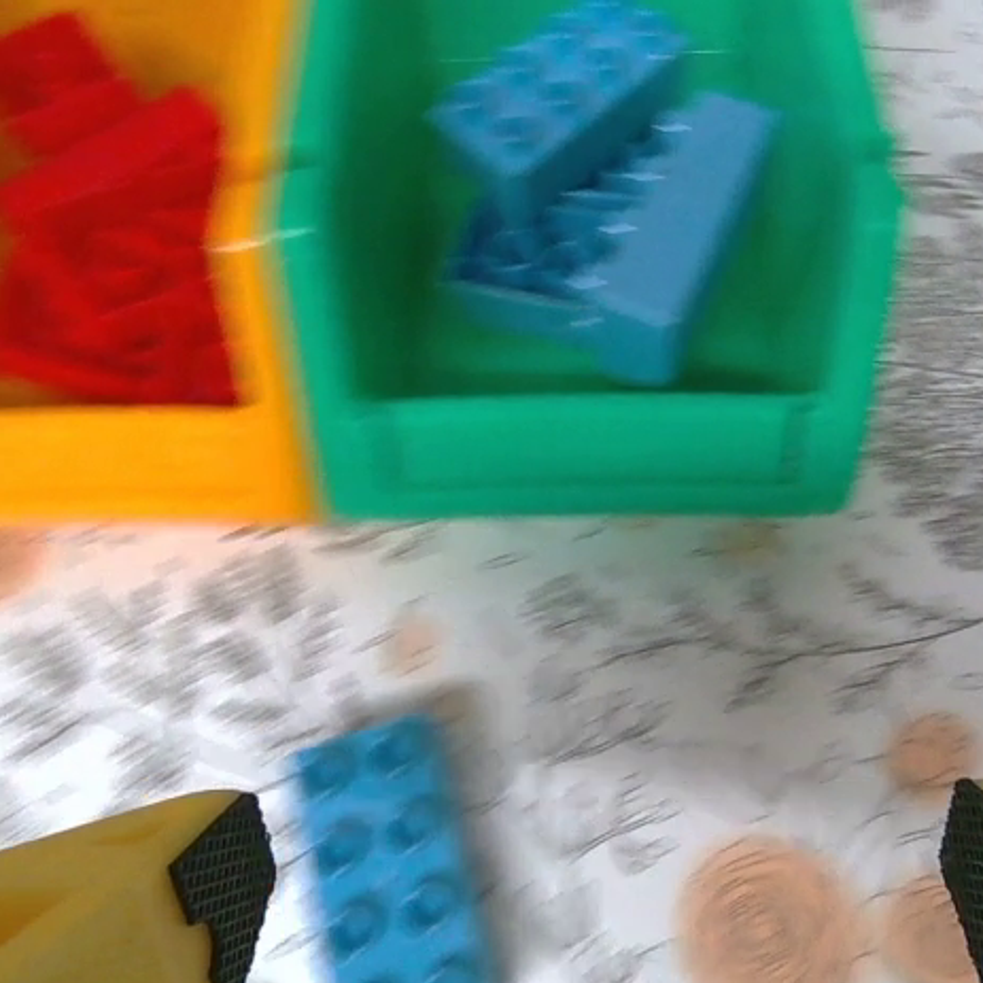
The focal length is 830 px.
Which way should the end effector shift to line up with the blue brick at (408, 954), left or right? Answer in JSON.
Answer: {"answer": "left"}
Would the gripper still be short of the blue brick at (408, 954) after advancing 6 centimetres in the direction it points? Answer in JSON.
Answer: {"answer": false}
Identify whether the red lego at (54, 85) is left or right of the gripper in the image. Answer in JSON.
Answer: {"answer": "left"}
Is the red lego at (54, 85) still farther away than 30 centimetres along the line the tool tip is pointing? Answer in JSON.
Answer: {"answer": false}
